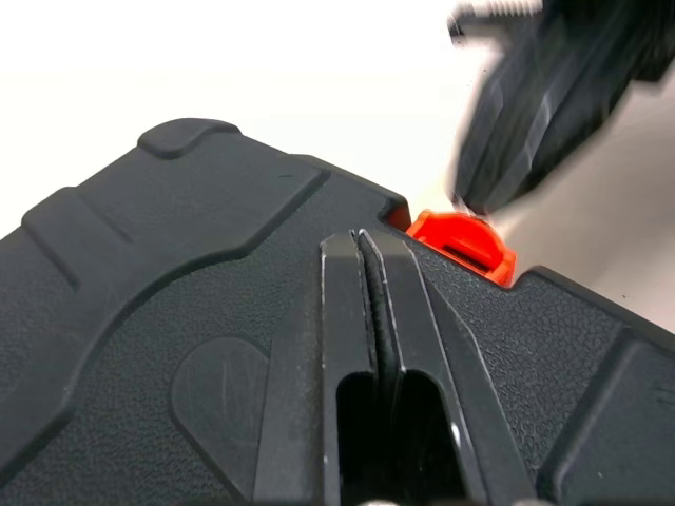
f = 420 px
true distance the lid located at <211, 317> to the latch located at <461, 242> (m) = 0.07
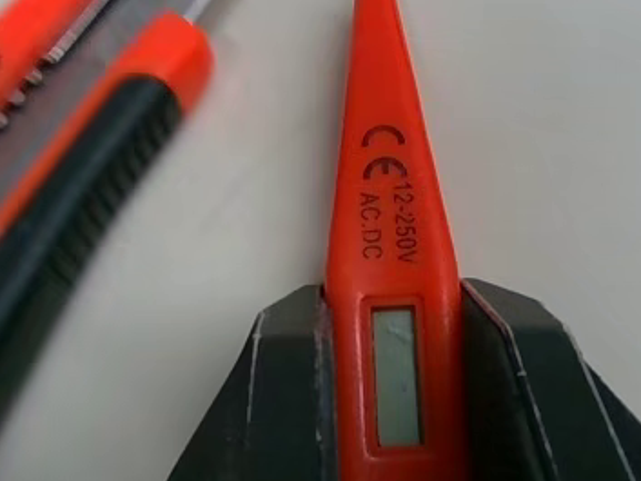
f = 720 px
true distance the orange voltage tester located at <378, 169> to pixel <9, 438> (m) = 0.06
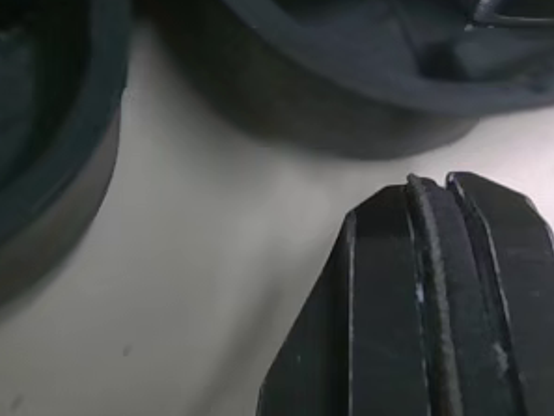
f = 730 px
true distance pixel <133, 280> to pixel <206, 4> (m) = 0.04
